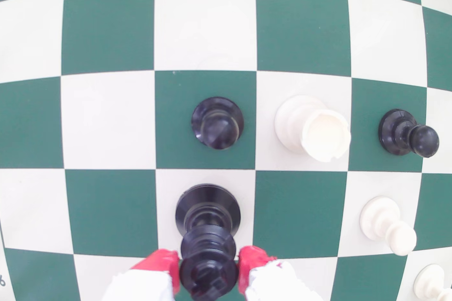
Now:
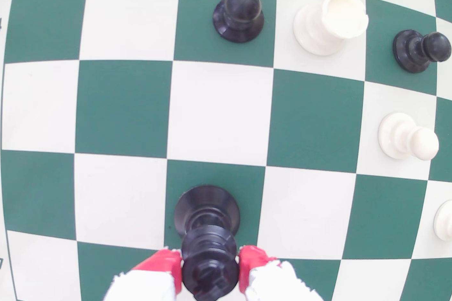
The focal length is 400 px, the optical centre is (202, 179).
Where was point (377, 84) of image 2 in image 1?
[360, 171]
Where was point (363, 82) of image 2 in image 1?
[345, 172]
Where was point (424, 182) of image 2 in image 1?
[405, 256]
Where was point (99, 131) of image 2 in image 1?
[93, 235]
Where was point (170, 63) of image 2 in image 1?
[153, 170]
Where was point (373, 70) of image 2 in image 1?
[357, 157]
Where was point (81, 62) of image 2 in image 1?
[66, 170]
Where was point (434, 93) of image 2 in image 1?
[419, 170]
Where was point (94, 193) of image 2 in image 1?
[96, 287]
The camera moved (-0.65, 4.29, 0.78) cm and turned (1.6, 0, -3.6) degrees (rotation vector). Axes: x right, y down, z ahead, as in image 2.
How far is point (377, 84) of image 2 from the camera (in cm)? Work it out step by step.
Match in image 1: (360, 171)
Lens distortion: too large to triangulate
Depth by eye ≈ 13.9 cm
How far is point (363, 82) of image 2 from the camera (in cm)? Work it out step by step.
Match in image 1: (345, 172)
Lens distortion: too large to triangulate
Depth by eye ≈ 13.9 cm
